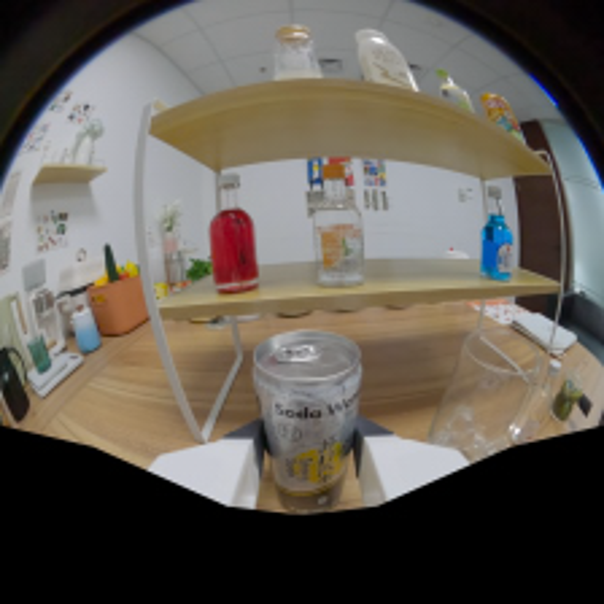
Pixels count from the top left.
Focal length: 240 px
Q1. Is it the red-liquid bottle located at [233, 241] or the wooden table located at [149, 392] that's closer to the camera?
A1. the red-liquid bottle

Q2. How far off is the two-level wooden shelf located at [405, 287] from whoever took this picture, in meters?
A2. about 0.167 m

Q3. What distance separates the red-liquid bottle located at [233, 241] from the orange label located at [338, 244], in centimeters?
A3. about 8.0 cm

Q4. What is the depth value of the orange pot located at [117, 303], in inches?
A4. about 19.1 in

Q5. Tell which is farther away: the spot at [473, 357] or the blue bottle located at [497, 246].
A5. the blue bottle located at [497, 246]

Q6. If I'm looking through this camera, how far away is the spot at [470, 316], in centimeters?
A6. about 48.4 cm

